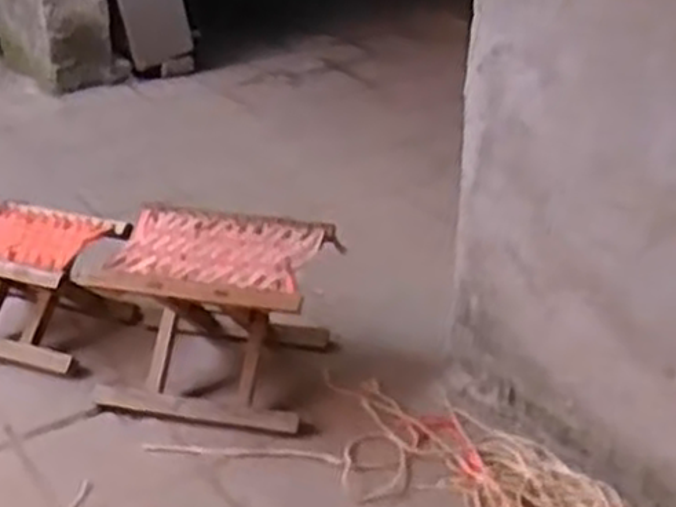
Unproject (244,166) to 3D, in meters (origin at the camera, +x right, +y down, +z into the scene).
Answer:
(-0.230, -0.215, 2.500)

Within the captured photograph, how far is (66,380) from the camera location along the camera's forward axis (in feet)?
5.375

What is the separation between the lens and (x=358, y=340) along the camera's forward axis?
180.9cm

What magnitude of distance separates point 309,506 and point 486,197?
0.504m

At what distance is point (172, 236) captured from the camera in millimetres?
1618

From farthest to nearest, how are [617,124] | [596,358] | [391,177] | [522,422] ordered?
1. [391,177]
2. [522,422]
3. [596,358]
4. [617,124]

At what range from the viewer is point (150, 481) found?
4.657ft

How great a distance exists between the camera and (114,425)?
153.8 centimetres

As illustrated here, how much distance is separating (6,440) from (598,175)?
3.031 feet

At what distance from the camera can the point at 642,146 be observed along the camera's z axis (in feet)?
4.095

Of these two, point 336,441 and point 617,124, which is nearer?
point 617,124

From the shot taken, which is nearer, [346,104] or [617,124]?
[617,124]

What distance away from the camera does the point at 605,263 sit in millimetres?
1361

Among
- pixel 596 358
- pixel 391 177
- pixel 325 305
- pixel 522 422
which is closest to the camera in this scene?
pixel 596 358

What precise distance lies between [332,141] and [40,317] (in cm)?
110.0

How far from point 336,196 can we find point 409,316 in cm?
51.9

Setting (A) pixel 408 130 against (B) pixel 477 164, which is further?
(A) pixel 408 130

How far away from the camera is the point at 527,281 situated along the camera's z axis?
1479 mm

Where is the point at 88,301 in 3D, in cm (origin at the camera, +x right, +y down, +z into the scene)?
(-46.0, 8.8, 187.1)

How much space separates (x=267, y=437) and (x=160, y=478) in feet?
0.587

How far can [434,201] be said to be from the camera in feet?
7.445

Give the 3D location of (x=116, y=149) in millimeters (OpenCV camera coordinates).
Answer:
(-567, -266, 2591)

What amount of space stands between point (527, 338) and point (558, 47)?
43.9cm
